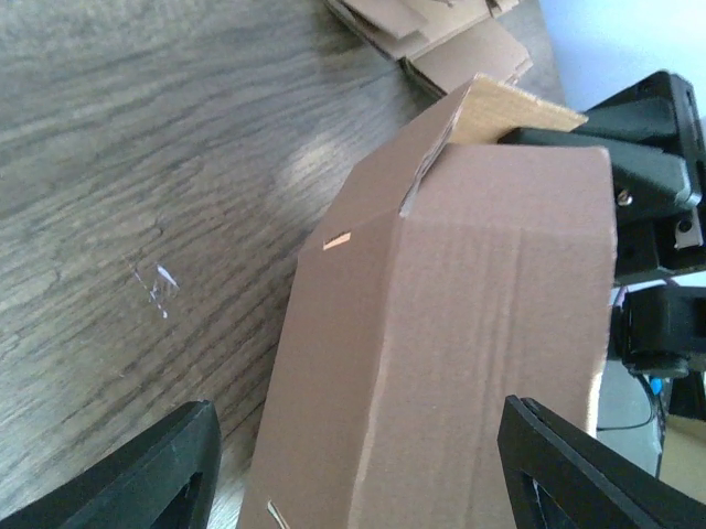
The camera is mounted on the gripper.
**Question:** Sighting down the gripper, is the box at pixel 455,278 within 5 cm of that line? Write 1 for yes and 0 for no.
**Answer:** 1

